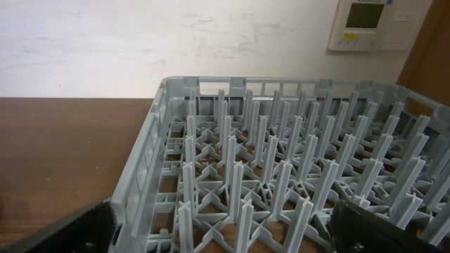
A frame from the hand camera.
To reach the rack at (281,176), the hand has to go right.
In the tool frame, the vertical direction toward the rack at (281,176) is down.
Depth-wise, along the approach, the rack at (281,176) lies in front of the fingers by 14 centimetres.
